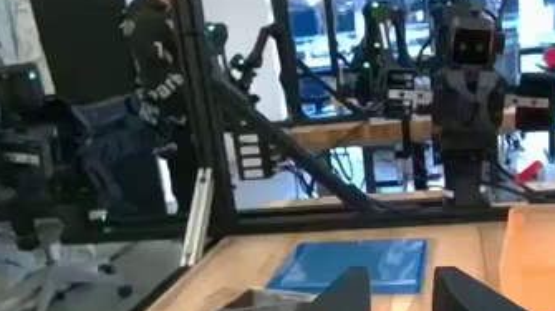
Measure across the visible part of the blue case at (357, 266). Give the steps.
Real span ≈ 18.0 cm
Edges: (280, 266), (424, 266)
Span in pixels = 424 − 280 = 144 px
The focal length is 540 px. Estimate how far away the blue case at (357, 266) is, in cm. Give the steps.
Depth = focal length × real span ÷ span in pixels = 540 × 18.0 ÷ 144 = 67.5 cm
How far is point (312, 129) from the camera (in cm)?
181.0
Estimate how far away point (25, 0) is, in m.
2.747
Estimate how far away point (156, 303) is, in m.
0.606
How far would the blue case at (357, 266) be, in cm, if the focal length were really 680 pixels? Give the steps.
Depth = focal length × real span ÷ span in pixels = 680 × 18.0 ÷ 144 = 85.0 cm
